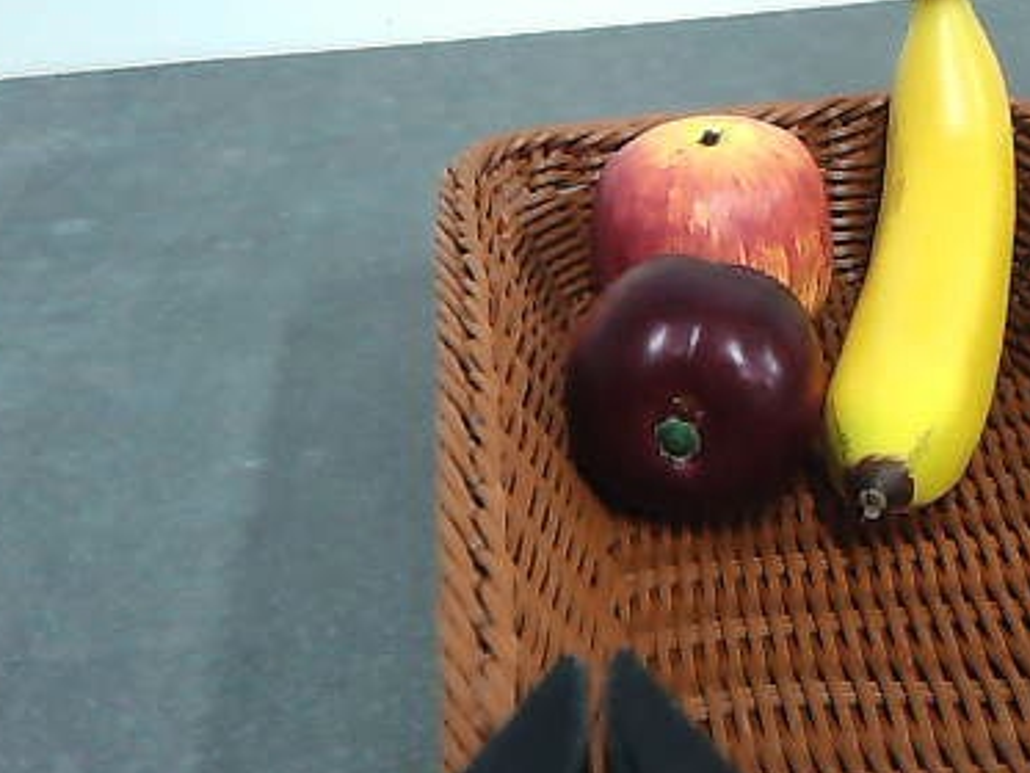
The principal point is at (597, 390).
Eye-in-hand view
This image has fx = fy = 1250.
[request] Assuming the axes x right, y up, z backward, what is the location of the yellow banana in mm relative to the camera?
[reply] (74, 1, -296)
